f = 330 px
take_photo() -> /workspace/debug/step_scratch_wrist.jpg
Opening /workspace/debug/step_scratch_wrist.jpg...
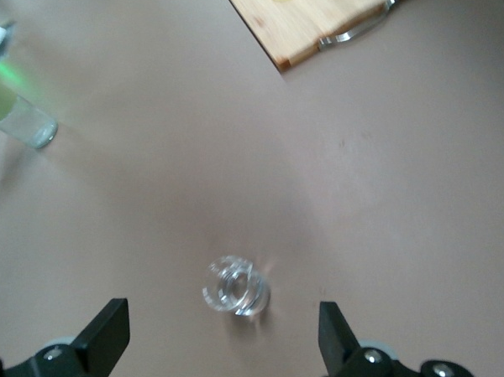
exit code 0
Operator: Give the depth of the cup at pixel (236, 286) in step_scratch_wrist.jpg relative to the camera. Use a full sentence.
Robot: The cup at pixel (236, 286) in step_scratch_wrist.jpg lies at roughly 13.6 in from the camera.
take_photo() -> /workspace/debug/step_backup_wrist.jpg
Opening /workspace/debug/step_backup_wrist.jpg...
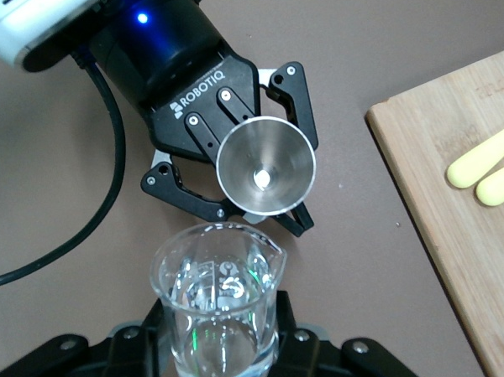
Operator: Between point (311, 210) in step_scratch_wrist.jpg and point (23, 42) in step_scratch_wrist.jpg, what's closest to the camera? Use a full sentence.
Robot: Of point (311, 210) in step_scratch_wrist.jpg and point (23, 42) in step_scratch_wrist.jpg, the one in front from the camera's view is point (311, 210) in step_scratch_wrist.jpg.
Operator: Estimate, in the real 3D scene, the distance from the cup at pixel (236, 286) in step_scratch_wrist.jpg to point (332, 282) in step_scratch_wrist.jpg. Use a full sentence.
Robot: Measured point to point, the cup at pixel (236, 286) in step_scratch_wrist.jpg and point (332, 282) in step_scratch_wrist.jpg are 3.9 in apart.
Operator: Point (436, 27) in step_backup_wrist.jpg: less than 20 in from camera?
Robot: Yes.
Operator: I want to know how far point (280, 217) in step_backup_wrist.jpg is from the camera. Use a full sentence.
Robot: From where the picture was taken, point (280, 217) in step_backup_wrist.jpg is about 8.0 in away.
